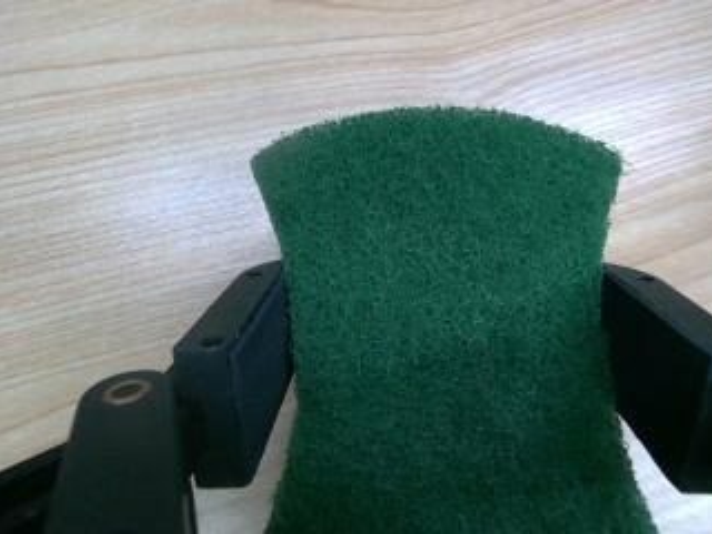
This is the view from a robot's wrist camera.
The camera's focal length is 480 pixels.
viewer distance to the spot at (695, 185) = 13.6cm
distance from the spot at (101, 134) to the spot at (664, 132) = 16.4cm
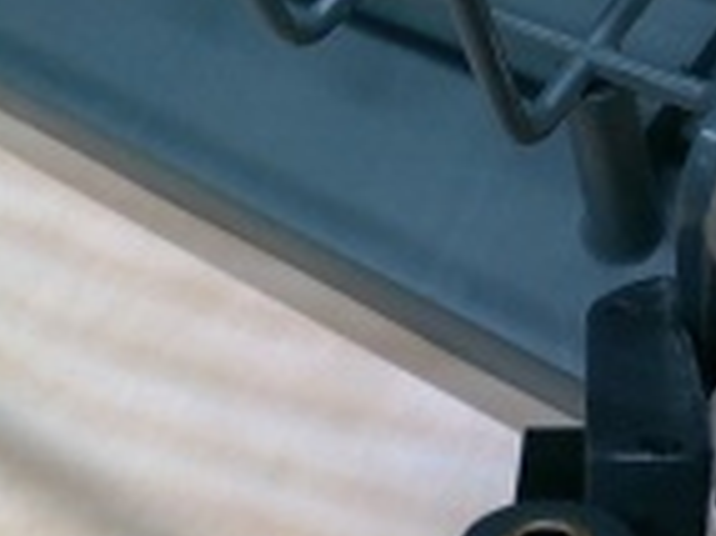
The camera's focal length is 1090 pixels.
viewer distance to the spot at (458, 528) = 13.0cm
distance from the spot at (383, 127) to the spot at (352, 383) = 3.4cm
